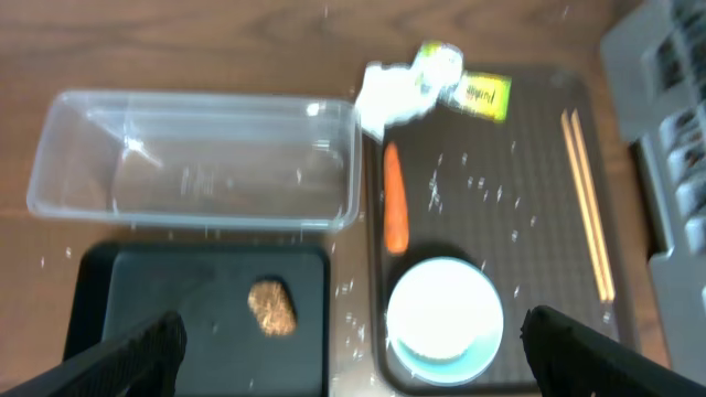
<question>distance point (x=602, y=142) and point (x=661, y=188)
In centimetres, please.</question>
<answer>Around 8.8 cm</answer>
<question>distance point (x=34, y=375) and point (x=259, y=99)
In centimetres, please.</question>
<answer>Around 38.9 cm</answer>
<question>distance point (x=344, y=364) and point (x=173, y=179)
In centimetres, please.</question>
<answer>Around 30.5 cm</answer>
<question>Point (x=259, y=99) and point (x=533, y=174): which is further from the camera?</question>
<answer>Point (x=533, y=174)</answer>
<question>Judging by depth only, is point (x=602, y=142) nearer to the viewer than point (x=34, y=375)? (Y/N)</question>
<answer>N</answer>
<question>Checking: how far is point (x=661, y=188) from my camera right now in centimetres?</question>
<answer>Around 41.7 cm</answer>
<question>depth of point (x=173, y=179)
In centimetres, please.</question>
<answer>Around 44.7 cm</answer>
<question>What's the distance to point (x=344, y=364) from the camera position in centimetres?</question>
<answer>Around 40.0 cm</answer>
